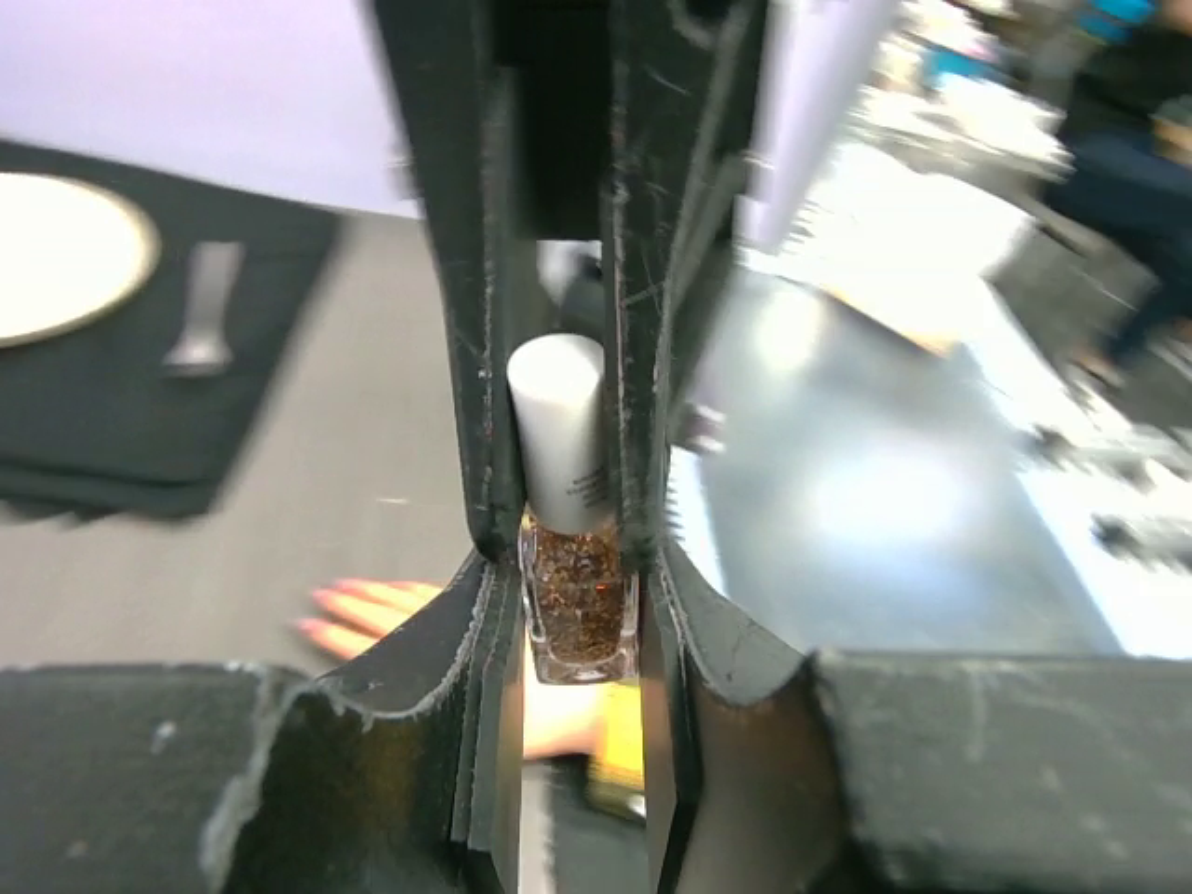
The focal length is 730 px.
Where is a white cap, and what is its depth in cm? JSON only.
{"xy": [555, 371], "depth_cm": 10.6}
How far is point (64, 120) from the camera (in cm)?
65.4
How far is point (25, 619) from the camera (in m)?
0.389
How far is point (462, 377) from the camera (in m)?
0.106
